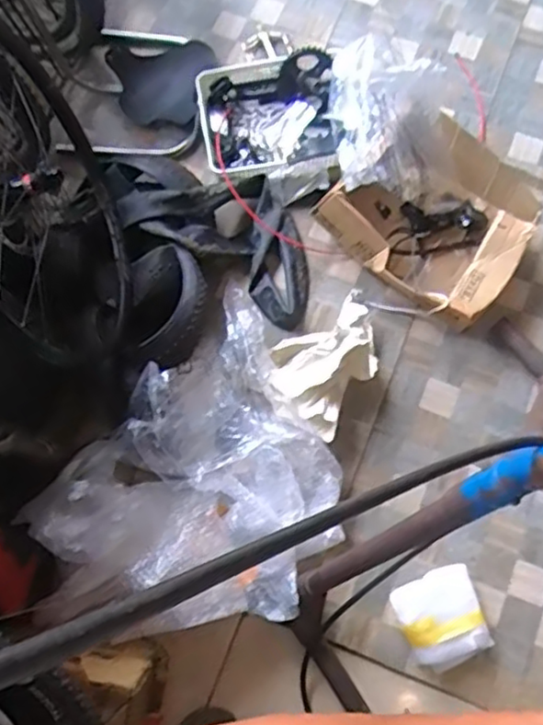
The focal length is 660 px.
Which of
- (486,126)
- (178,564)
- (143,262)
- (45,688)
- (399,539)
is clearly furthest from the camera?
(486,126)

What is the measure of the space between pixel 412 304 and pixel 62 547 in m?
0.80

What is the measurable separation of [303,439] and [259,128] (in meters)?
0.69

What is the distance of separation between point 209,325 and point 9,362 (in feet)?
1.62

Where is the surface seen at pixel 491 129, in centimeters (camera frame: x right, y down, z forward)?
(48.1, -51.0, 143.9)

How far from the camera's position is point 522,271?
1.34 metres

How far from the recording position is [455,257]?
1374 mm

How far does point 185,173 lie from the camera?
1.37m

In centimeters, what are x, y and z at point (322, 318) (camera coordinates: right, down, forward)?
(10.3, -8.9, 134.7)

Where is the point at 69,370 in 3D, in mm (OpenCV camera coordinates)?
(-301, 12, 997)

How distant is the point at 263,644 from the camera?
1187 mm

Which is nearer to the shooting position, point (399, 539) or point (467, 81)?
point (399, 539)

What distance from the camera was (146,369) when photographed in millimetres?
1112

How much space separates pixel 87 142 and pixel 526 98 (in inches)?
37.76

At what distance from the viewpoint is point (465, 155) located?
132.2cm

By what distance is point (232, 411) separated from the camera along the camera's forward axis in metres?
1.23

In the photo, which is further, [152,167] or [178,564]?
[152,167]

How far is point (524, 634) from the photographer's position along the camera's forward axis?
1175mm

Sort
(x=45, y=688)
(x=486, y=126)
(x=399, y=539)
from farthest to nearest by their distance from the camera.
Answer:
(x=486, y=126)
(x=399, y=539)
(x=45, y=688)

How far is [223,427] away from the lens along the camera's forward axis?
3.979 feet

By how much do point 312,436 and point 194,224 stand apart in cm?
47.2

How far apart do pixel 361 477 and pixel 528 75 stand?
0.97 metres

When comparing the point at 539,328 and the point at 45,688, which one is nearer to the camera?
the point at 45,688
